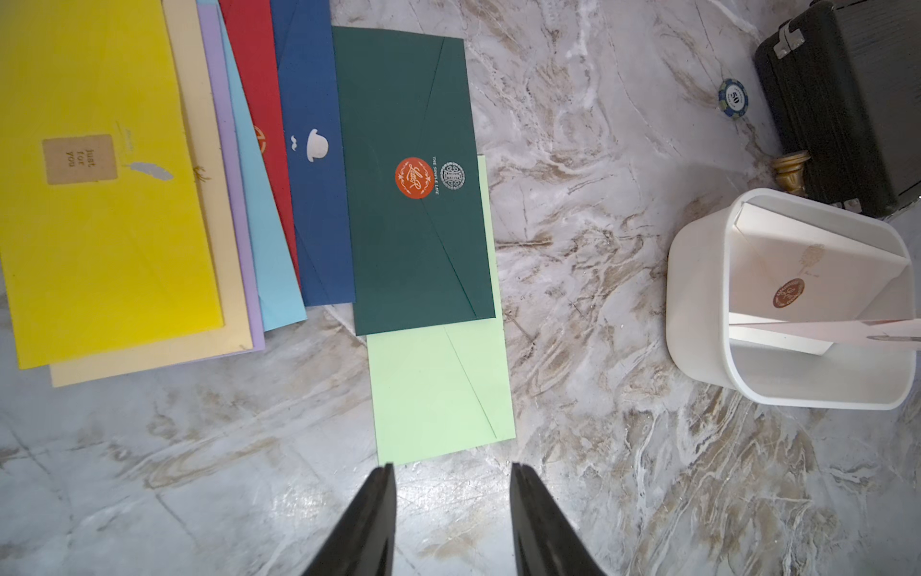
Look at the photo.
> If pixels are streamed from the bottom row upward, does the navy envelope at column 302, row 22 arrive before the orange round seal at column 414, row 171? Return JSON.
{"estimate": "no"}
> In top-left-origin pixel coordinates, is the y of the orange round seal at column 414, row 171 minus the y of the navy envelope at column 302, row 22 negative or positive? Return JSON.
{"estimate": "positive"}
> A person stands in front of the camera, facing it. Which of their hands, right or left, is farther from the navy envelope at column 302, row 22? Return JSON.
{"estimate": "left"}
